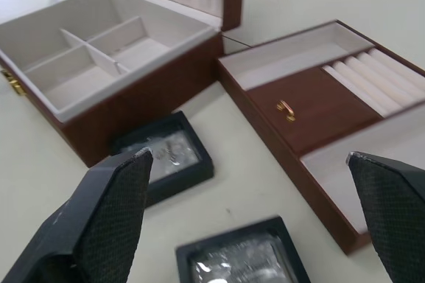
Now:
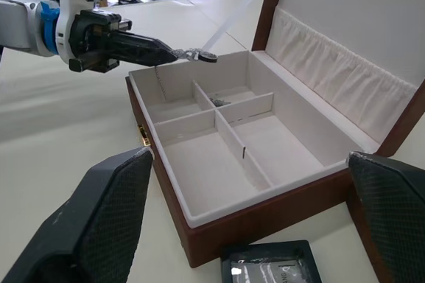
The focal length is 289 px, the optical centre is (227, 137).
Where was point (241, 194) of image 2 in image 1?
hidden
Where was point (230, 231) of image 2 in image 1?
[107, 121]
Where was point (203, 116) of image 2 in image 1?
[75, 53]
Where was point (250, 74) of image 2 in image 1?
[117, 9]
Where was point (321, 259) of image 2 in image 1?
[202, 125]
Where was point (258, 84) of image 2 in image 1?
[126, 15]
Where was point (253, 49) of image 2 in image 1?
out of view
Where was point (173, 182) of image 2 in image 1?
[38, 95]
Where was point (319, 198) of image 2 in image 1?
[187, 78]
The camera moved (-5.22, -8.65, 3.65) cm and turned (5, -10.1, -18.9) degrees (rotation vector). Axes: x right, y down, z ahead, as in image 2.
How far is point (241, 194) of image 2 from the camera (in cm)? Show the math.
Same point in image 1: hidden, so can't triangulate
Depth by eye ≈ 26.9 cm
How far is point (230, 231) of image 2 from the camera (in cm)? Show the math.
Same point in image 1: (107, 121)
Lens distortion: small
Corrected for the turn = (107, 121) rotated by (-5, 10.1, 18.9) degrees = (170, 118)
Parallax in y = 118 − 231 = -113 px
Pixels from centre = 118 − 137 = -19 px
Depth = (focal length × move down − pixels from centre × move ahead) / parallax = (289 × (-8.65) − (-19) × 3.65) / (-113) = (-2499.85 − (-69.35)) / (-113) = -2430.5 / (-113) = 21.5 cm
